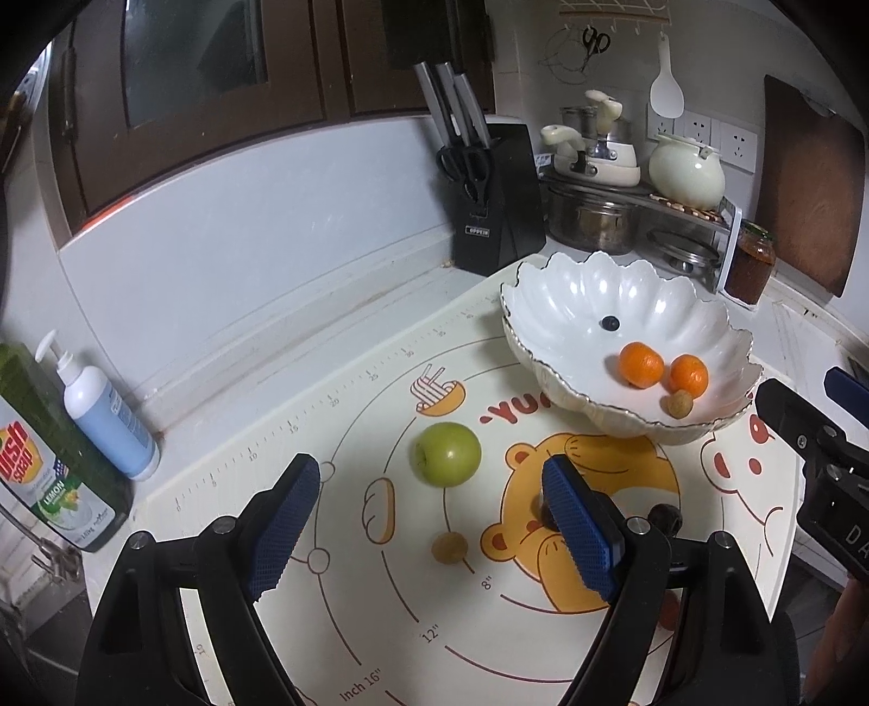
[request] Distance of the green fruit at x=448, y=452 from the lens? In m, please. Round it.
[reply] About 0.22 m.
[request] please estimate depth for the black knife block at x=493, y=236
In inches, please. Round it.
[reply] Maybe 18 in.
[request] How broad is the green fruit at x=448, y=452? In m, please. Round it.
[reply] Somewhere near 0.05 m.
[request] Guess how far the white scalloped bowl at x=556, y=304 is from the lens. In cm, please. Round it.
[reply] 37 cm or so.
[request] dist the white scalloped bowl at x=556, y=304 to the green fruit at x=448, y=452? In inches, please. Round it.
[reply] The distance is about 10 in.
